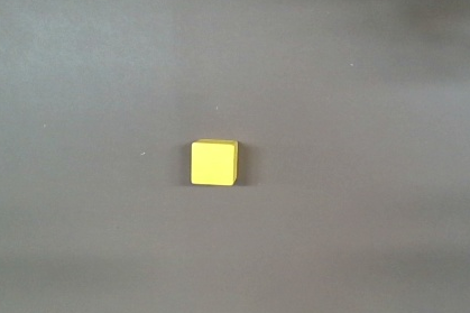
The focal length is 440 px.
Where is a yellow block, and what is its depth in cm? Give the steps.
Location: (214, 157)
Edge pixels: (192, 162), (237, 162)
Apparent size = 237 − 192 = 45 px
Actual size ≈ 5.3 cm
Depth = focal length × actual size ÷ apparent size = 440 × 5.3 ÷ 45 = 51.8 cm
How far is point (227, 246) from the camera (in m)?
0.585
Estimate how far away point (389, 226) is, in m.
0.574
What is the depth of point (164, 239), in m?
0.586
